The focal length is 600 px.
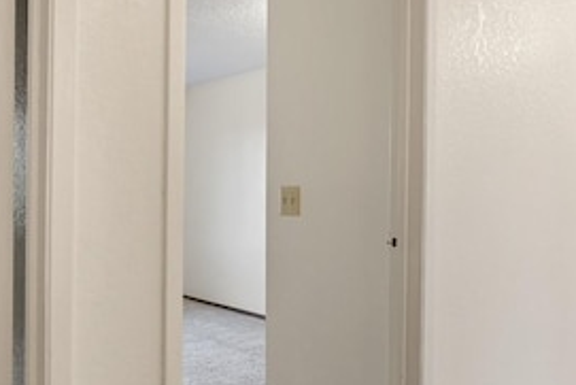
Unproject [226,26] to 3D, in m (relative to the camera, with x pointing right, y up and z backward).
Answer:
(-0.45, 1.18, -4.29)

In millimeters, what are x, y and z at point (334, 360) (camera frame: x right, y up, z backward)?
(163, -597, -2120)

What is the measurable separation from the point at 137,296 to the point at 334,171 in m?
1.17

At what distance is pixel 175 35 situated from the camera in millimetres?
1126

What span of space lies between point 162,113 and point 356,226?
42.4 inches

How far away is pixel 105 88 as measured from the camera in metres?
1.05

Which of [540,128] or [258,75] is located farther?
[258,75]

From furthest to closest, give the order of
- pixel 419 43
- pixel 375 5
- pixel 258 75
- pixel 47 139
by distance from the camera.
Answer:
pixel 258 75 > pixel 375 5 > pixel 419 43 > pixel 47 139

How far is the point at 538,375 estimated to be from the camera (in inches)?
83.9

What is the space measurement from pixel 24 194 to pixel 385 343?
1261mm

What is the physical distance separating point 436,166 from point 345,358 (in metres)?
0.77

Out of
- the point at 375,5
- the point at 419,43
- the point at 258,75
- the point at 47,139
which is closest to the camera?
the point at 47,139

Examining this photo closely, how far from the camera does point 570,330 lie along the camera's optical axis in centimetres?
228

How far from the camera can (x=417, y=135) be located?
1.70 m

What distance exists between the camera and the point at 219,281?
6325 millimetres

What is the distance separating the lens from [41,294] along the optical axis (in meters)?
0.99

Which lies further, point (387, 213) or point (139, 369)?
point (387, 213)

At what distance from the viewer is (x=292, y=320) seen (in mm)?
2297

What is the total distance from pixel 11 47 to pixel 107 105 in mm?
189

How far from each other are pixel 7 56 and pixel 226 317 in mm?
4897

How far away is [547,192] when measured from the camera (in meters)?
2.16

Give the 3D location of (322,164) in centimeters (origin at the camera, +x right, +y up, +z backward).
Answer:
(12, 10, -219)
